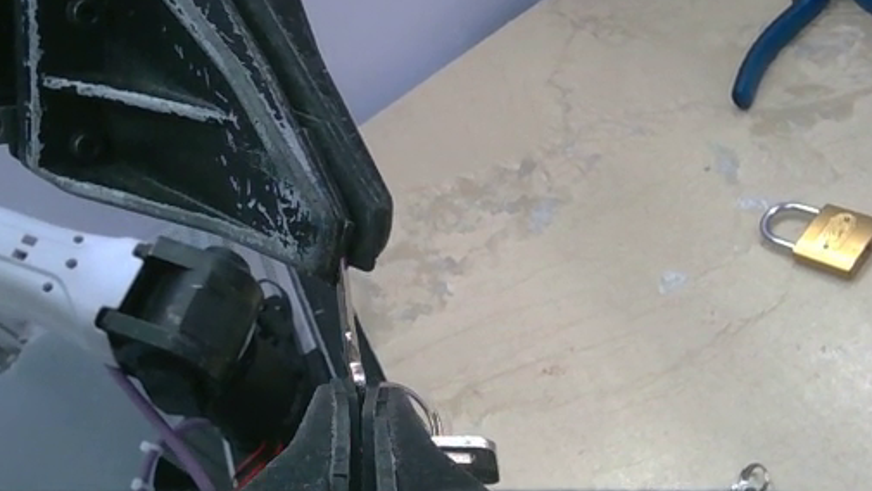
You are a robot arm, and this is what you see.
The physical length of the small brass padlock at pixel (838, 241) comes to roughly 5.9 cm.
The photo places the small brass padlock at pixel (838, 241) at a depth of 39.3 cm.
